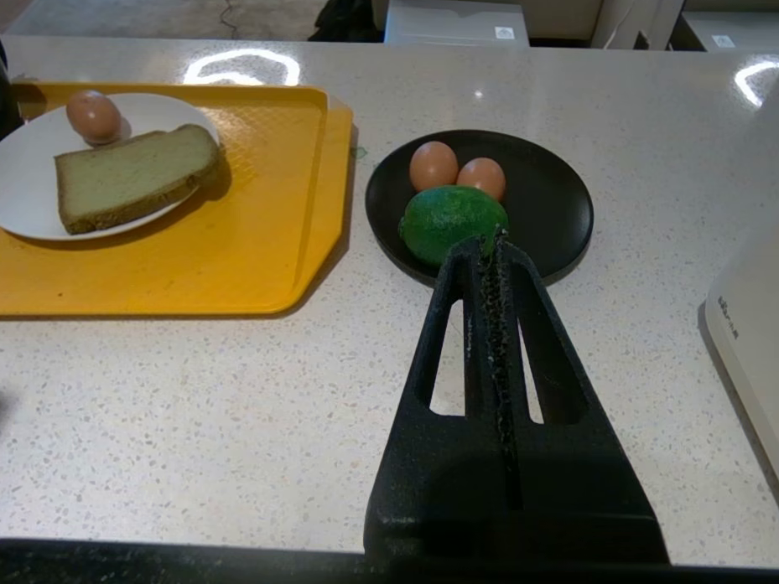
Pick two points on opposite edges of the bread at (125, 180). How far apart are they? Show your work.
True size ≈ 13.3 cm
Edge pixels: (59, 197), (219, 157)
Apparent size = √((219 - 59)² + (197 - 157)²) = 165 px
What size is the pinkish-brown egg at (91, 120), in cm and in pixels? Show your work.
True size ≈ 4.3 cm
Edge pixels: (78, 134), (111, 101)
Apparent size = √((111 - 78)² + (134 - 101)²) = 47 px
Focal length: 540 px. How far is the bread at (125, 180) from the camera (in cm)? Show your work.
Distance from the camera = focal length × true size / apparent size = 540 × 13.3 / 165 = 43.5 cm
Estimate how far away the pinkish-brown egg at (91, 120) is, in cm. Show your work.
Distance from the camera = focal length × true size / apparent size = 540 × 4.3 / 47 = 49.4 cm
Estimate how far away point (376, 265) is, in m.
0.451
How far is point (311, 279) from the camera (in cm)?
41.9
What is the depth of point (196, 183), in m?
0.461
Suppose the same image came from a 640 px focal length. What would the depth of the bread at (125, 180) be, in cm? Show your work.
Distance from the camera = focal length × true size / apparent size = 640 × 13.3 / 165 = 51.6 cm
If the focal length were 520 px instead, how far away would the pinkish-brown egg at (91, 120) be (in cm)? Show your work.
Distance from the camera = focal length × true size / apparent size = 520 × 4.3 / 47 = 47.6 cm
